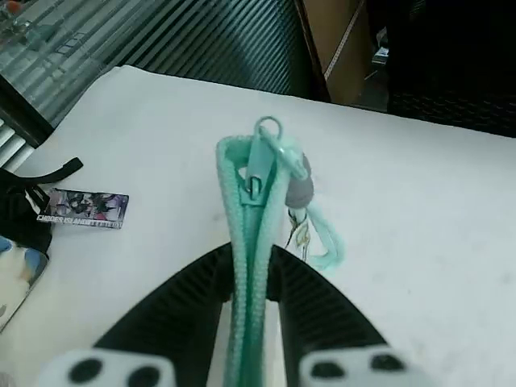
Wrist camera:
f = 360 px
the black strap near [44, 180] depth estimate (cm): 53.6
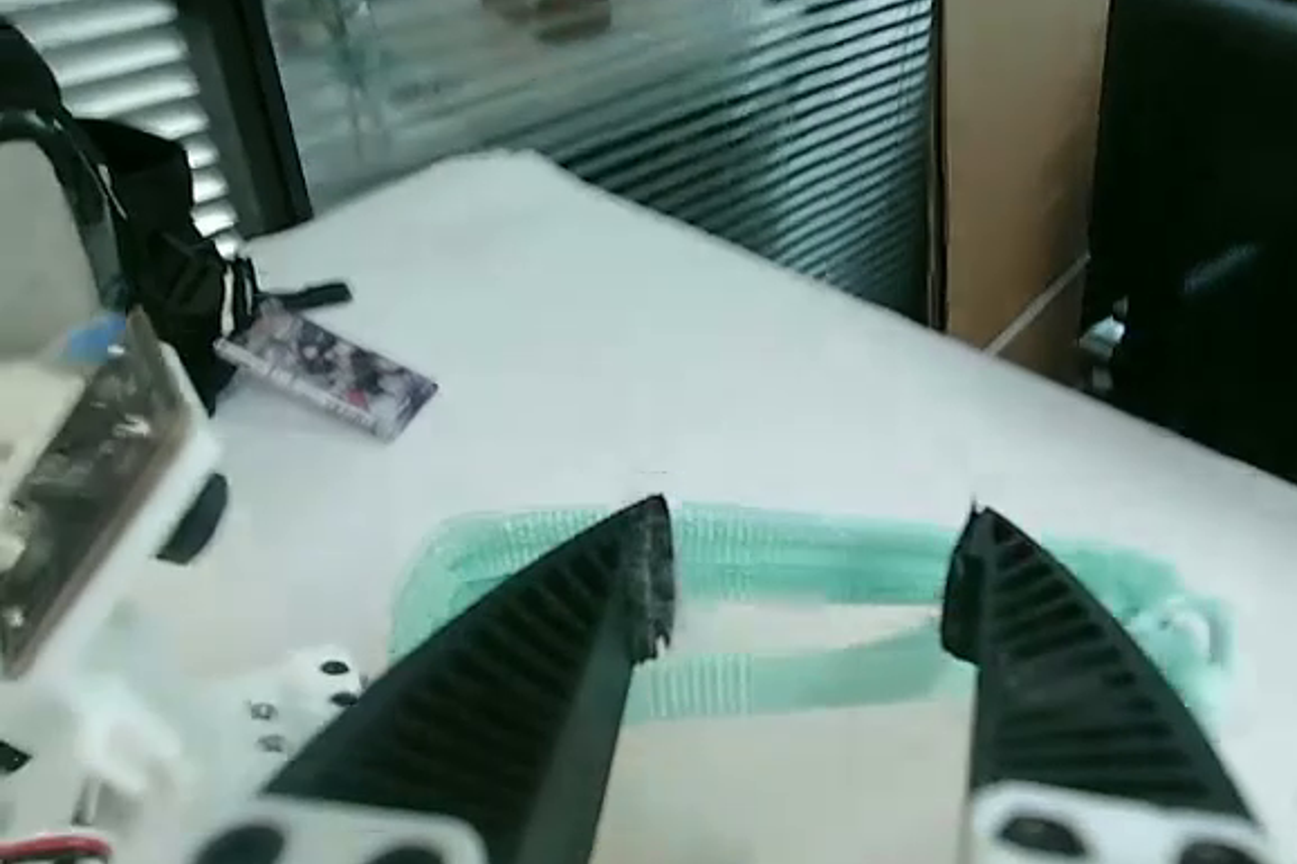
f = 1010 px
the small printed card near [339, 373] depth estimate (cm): 52.0
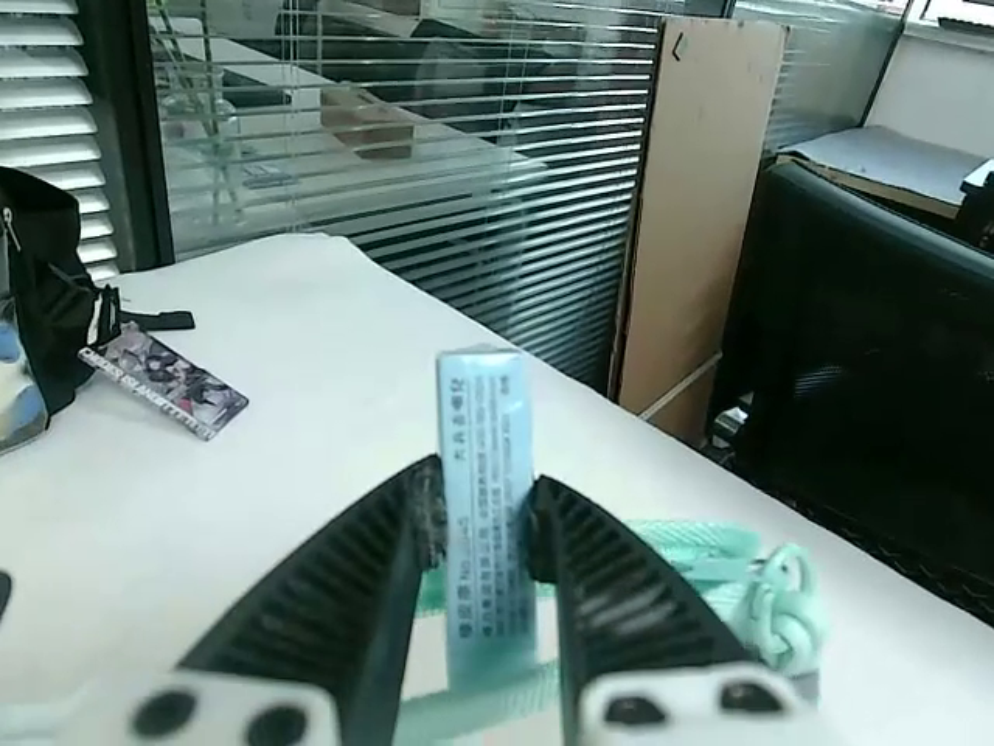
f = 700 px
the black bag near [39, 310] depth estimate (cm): 41.2
